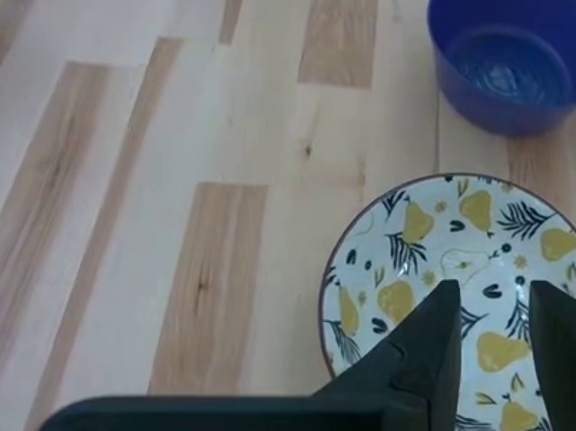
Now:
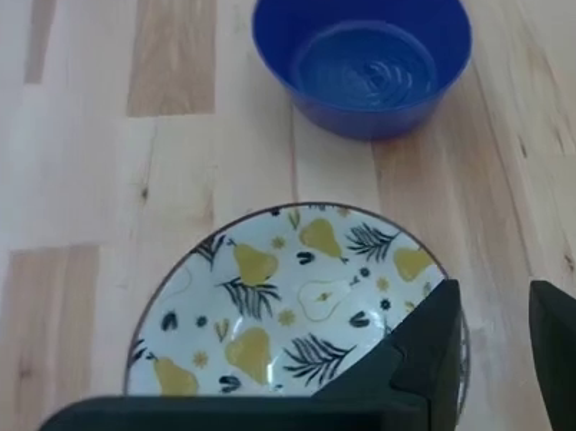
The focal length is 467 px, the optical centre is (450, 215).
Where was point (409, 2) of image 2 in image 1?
[556, 15]
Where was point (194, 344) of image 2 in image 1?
[361, 283]
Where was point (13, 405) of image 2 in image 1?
[192, 311]
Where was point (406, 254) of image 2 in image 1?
[555, 235]
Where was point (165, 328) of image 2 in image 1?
[348, 262]
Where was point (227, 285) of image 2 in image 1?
[391, 237]
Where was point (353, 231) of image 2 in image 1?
[509, 207]
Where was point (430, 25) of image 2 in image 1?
[573, 38]
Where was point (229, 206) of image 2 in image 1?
[380, 172]
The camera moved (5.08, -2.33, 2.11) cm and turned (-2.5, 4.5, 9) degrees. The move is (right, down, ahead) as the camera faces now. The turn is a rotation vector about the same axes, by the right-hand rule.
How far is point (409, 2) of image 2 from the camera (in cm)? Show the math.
Match in image 1: (556, 15)
Lens distortion: small
Corrected for the turn = (556, 15) rotated by (2.5, -4.5, -9) degrees = (486, -18)
Parallax in x = 486 - 409 = 77 px
Pixels from centre = 486 - 450 = 36 px
Depth = (focal length * move right - pixels from centre * move ahead) / parallax = (467 * 5.08 - 36 * 2.11) / 77 = (2372.36 - 75.96) / 77 = 2296.4 / 77 = 29.8 cm
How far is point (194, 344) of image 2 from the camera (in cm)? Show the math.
Match in image 1: (361, 283)
Lens distortion: small
Corrected for the turn = (361, 283) rotated by (2.5, -4.5, -9) degrees = (334, 279)
Parallax in x = 334 - 194 = 140 px
Pixels from centre = 334 - 450 = -116 px
Depth = (focal length * move right - pixels from centre * move ahead) / parallax = (467 * 5.08 - (-116) * 2.11) / 140 = (2372.36 - (-244.76)) / 140 = 2617.12 / 140 = 18.7 cm
